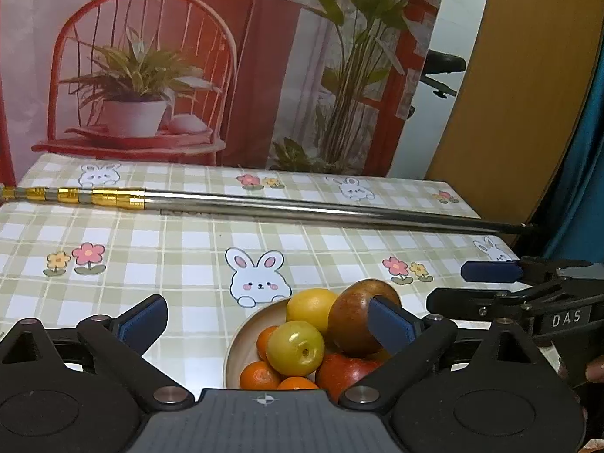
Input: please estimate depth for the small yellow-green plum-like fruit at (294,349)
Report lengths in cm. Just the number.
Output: 23.7
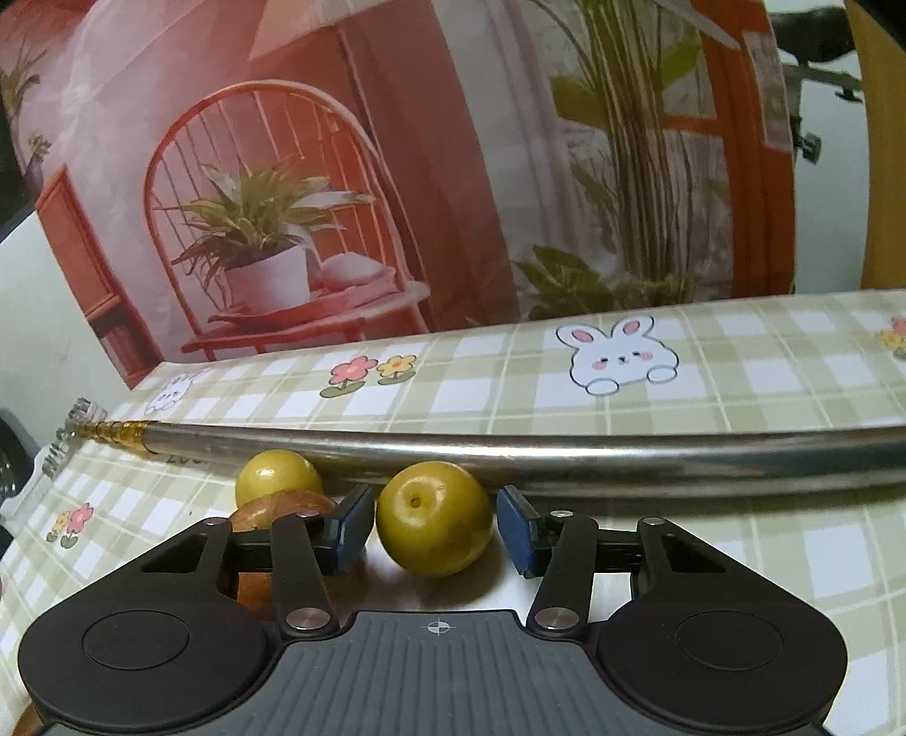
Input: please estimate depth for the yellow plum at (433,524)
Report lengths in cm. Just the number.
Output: 14.7
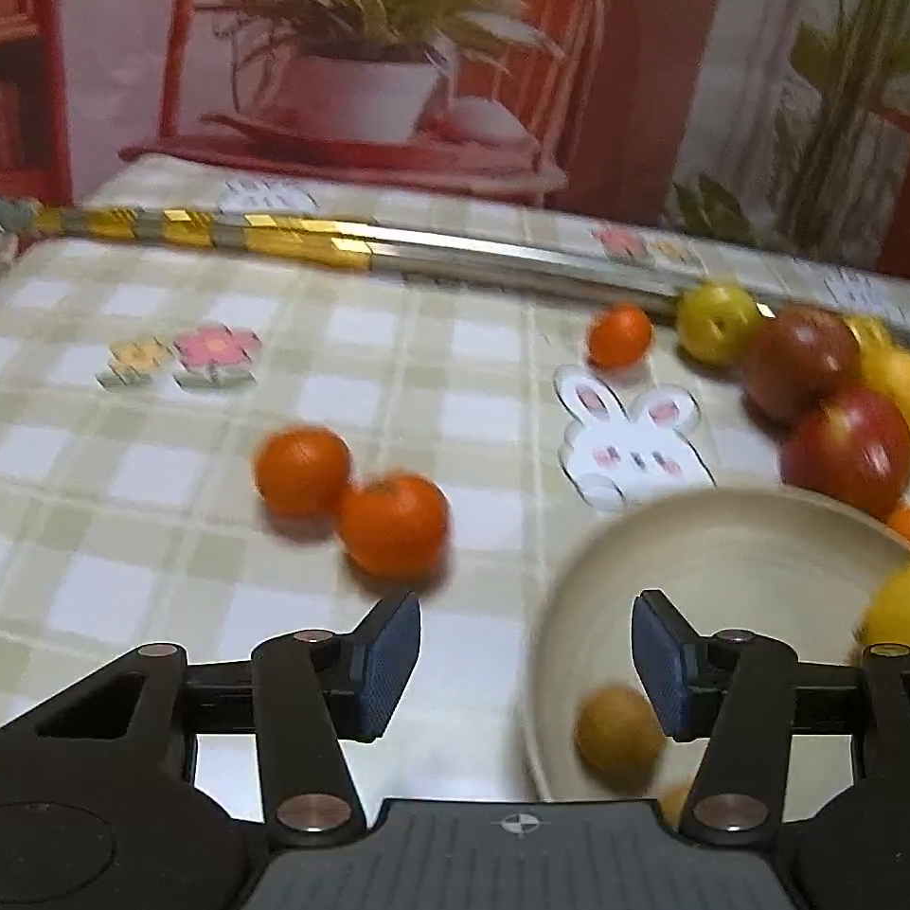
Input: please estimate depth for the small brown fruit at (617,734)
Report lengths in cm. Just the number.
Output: 18.9
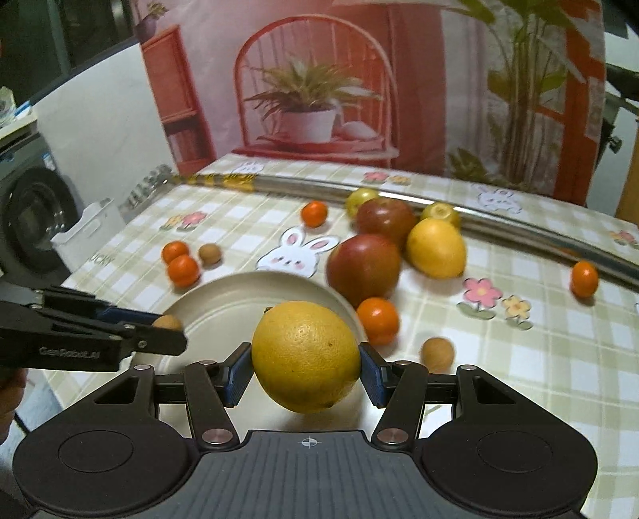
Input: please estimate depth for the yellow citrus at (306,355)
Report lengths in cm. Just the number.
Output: 11.6
